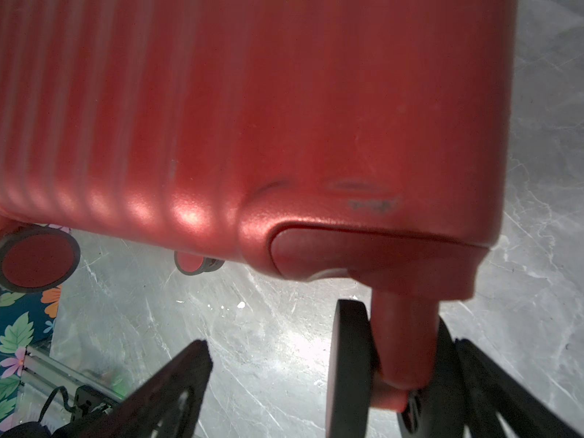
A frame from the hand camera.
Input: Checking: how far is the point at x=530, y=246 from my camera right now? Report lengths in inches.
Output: 8.6 in.
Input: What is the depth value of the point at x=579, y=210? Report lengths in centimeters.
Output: 20.1 cm.
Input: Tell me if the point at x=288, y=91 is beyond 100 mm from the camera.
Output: No.
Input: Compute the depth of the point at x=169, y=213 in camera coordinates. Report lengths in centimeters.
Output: 9.1 cm.
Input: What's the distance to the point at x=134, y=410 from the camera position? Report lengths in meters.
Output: 0.068 m.
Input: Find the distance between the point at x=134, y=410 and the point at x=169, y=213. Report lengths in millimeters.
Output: 51 mm.
